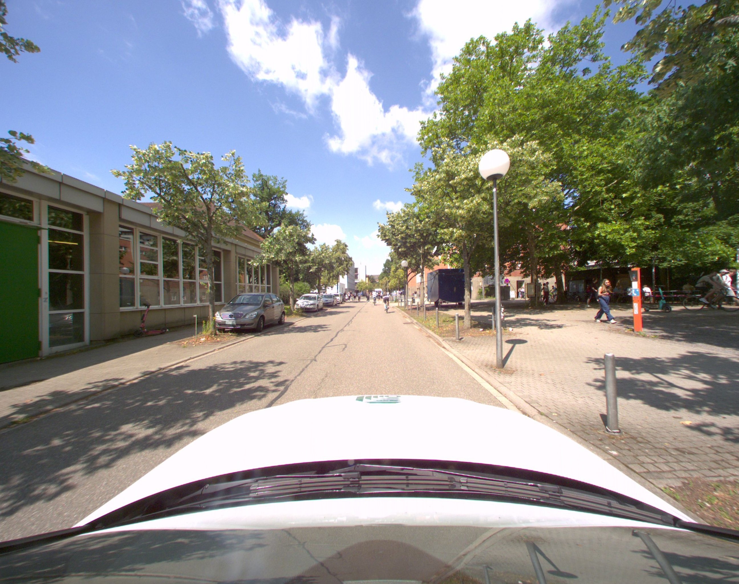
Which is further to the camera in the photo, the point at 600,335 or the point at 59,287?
the point at 59,287

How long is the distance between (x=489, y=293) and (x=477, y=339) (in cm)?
3324

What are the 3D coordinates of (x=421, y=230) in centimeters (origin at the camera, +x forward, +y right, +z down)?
(1639, 278, -352)

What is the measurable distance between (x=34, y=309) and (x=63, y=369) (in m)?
2.77

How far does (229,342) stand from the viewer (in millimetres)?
8771

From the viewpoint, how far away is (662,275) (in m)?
22.3

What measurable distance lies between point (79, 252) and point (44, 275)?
1.53 m

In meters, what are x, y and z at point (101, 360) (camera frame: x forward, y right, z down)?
(6.84, -6.75, 1.71)

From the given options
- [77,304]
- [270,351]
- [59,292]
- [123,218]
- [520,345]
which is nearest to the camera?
[520,345]

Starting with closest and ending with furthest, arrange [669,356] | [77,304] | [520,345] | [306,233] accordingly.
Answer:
[669,356] < [520,345] < [77,304] < [306,233]

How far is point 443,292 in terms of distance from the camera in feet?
69.4

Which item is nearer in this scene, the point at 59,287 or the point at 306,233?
the point at 59,287

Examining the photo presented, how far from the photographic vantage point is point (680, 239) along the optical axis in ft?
50.3

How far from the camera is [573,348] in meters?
6.21

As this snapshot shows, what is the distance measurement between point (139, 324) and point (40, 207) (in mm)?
4526

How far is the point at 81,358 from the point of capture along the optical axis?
719 centimetres

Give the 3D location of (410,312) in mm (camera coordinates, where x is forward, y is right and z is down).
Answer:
(18336, 2366, 1467)

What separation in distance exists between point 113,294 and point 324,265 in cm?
2017

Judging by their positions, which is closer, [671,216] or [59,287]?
[59,287]

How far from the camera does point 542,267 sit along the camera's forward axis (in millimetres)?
29218

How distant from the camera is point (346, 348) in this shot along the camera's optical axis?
753 centimetres

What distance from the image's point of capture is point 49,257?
25.1 ft

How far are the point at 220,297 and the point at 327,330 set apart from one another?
9.01 meters
